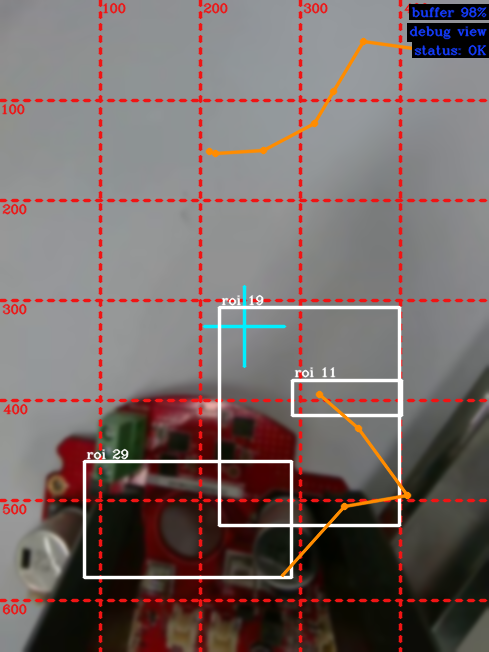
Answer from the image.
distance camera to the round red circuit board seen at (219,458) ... 4.6 inches
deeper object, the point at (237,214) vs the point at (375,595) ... The point at (237,214)
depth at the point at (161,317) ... 4.9 inches
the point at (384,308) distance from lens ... 5.3 inches
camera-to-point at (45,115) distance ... 4.7 inches
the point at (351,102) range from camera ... 5.1 inches
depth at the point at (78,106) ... 4.7 inches
